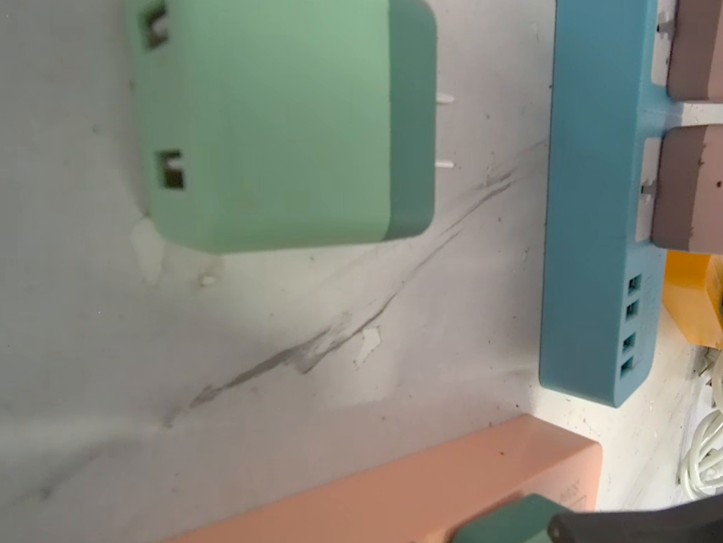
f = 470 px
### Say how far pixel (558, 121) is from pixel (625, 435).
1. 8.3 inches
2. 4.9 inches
1

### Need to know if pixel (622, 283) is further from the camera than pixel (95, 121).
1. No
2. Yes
2

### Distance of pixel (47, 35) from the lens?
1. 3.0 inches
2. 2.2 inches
1

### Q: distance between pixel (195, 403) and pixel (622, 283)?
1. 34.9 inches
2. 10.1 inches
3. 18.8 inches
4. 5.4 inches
4

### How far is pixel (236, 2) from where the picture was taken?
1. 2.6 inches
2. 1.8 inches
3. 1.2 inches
1

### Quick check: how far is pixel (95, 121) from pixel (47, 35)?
0.4 inches

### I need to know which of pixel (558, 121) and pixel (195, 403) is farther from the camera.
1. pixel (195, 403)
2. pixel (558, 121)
2

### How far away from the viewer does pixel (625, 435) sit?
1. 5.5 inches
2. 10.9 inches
2

